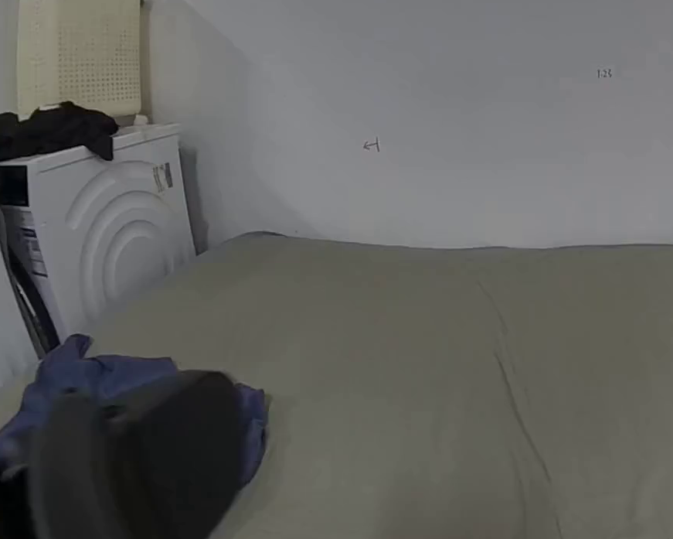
Find which of pixel x=416, y=201 and pixel x=399, y=37 lies farther from the camera. Reply in plain English.
pixel x=416, y=201
Could you figure out which of pixel x=575, y=90 and pixel x=396, y=220 is farther away? Reply in plain English.
The farther one is pixel x=396, y=220.
Which object, pixel x=166, y=211 or pixel x=603, y=239, has more distance to the camera? Reply in plain English.
Pixel x=166, y=211, I'd say.
Quick one: depth of pixel x=475, y=144? Reply in plain English.
Pixel x=475, y=144 sits about 1090mm away.
